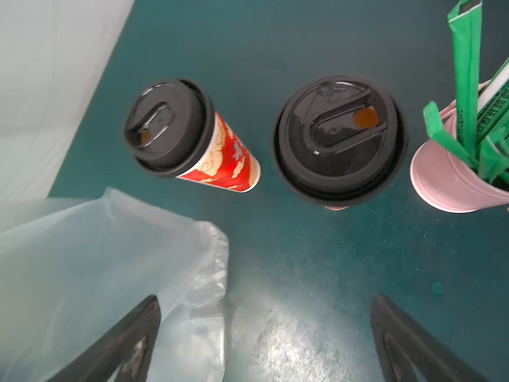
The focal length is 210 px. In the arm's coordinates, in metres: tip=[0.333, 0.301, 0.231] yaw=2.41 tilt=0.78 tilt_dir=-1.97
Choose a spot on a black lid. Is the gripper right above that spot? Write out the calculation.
Black lid: pixel (339, 159)
Going straight down, the gripper lands at: (310, 269)
Gap right in the picture ≈ 0.040 m
Gap up in the picture ≈ 0.074 m
Picture right, in the arm's axes = (cos(yaw), sin(yaw)) = (cos(2.41), sin(2.41)) = (-0.744, 0.668)
Picture up, in the arm's axes = (-sin(yaw), cos(yaw)) = (-0.668, -0.744)
Move = gap right · picture right + gap up · picture up = 0.040 · (-0.744, 0.668) + 0.074 · (-0.668, -0.744) = (-0.079, -0.028) m
New position = tip + move = (0.333, 0.301) + (-0.079, -0.028) = (0.254, 0.273) m
Distance to move = √((-0.079)² + (-0.028)²) = 0.084 m
Lined up (within 0.02 m)? 0.084 ≥ 0.02, so no
